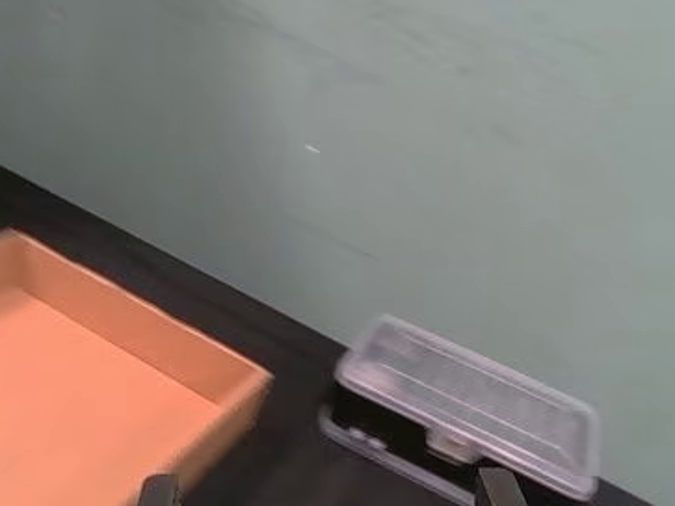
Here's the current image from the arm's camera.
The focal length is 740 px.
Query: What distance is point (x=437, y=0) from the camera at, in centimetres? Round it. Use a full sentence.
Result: Point (x=437, y=0) is at a depth of 71 centimetres.
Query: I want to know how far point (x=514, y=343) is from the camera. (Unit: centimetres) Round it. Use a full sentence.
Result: The depth of point (x=514, y=343) is 79 centimetres.
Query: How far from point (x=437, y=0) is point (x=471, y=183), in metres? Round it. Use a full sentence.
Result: The distance of point (x=471, y=183) from point (x=437, y=0) is about 0.18 metres.
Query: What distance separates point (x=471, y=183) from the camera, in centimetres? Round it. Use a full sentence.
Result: From the lens, point (x=471, y=183) is about 75 centimetres away.
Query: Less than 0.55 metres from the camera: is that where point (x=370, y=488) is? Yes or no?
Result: Yes.
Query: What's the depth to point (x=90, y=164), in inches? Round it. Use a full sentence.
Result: Point (x=90, y=164) has a depth from the camera of 37 inches.
